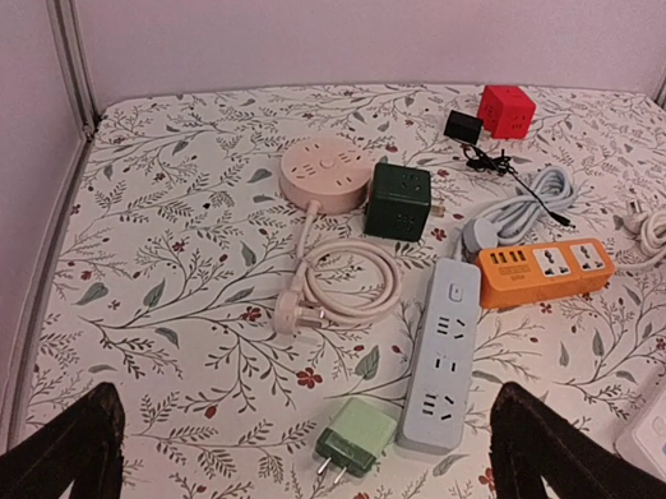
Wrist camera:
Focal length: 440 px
- In the image, is the orange power strip at (x=530, y=273) up or down from the grey power strip at (x=433, y=415)?
A. down B. up
- B
- To get the dark green cube adapter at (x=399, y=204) over to the red cube at (x=507, y=109), would it have to go right or left in the image?
A. left B. right
- B
- Horizontally in the photo, is the path from the orange power strip at (x=530, y=273) to the dark green cube adapter to the right or to the left?
A. left B. right
- A
- Is the dark green cube adapter narrower than 2 cm or not?
A. No B. Yes
- A
- If someone slid the dark green cube adapter over to the grey power strip at (x=433, y=415), would it travel up or down in the frame?
A. down B. up
- A
- Which way does the red cube at (x=507, y=109) have to go in the picture to reach the grey power strip at (x=433, y=415)? Up or down?
A. up B. down
- B
- How does the grey power strip at (x=433, y=415) compare with the red cube at (x=507, y=109) in distance from the camera? Pick closer or farther.
A. farther B. closer
- B
- Along the camera's depth axis, is the orange power strip at (x=530, y=273) closer or farther than the red cube at (x=507, y=109)?
A. closer B. farther
- A
